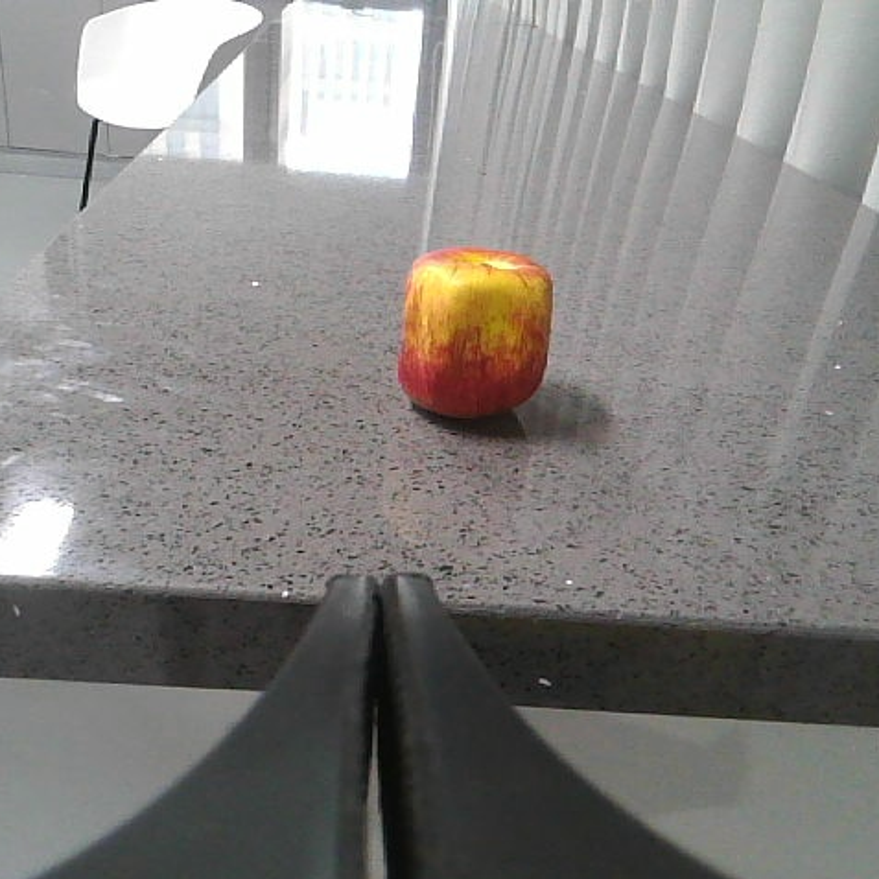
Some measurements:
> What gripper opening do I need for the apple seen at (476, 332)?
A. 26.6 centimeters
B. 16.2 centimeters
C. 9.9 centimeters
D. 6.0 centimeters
D
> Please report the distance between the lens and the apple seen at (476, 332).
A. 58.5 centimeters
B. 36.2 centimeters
B
